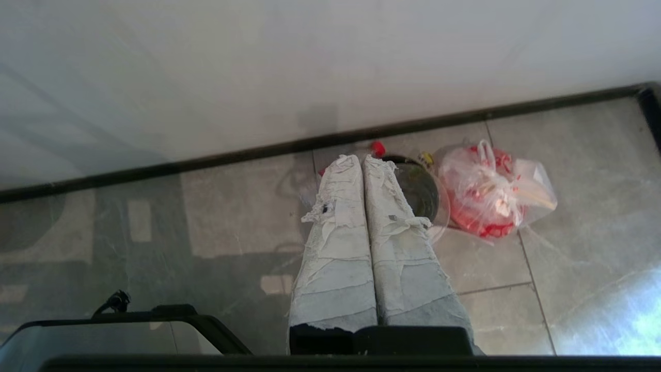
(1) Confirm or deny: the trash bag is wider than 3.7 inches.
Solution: yes
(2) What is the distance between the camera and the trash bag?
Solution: about 24.3 inches
